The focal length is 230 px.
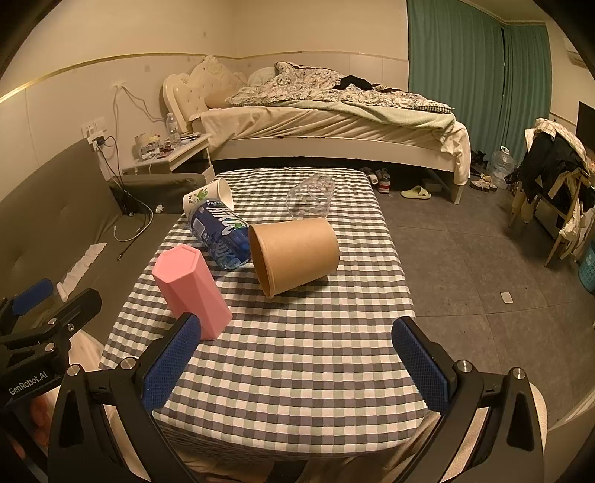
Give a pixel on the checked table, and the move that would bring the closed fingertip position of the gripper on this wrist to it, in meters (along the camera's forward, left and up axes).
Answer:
(297, 353), offset (0.091, 0.000, -0.071)

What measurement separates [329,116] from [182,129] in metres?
1.01

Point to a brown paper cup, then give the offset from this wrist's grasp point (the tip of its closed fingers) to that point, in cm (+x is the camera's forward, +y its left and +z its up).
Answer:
(295, 254), offset (10.9, 0.2, 3.1)

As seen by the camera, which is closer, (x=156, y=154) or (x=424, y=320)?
(x=424, y=320)

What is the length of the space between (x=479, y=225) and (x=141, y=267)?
1.92 metres

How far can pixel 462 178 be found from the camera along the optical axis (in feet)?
4.08

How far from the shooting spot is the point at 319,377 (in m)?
0.20

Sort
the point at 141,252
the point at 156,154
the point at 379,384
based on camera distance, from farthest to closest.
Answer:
the point at 156,154, the point at 141,252, the point at 379,384

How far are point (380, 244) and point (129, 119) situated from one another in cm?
149.7

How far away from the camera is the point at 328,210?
0.42 meters

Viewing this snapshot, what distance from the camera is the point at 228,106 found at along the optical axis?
1397 mm

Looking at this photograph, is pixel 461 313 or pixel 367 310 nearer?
pixel 367 310

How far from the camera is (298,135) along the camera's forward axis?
4.363ft

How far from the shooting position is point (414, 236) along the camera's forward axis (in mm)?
1174

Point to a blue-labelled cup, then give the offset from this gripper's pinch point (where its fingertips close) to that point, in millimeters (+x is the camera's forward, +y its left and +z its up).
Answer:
(221, 232), offset (144, 94, 58)

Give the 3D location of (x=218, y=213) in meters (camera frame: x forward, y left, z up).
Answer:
(0.304, 0.109, 0.050)

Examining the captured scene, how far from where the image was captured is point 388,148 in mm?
1274

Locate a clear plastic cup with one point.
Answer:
(310,197)

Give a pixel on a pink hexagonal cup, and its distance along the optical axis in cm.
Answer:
(190, 291), 19.2 cm

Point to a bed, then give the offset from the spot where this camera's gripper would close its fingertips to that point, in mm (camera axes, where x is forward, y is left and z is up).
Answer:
[334, 122], offset (1117, -233, 817)

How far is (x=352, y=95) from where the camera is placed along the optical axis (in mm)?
1233

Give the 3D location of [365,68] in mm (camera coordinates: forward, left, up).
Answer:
(2003, -820, 2160)

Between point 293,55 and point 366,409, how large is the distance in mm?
3088
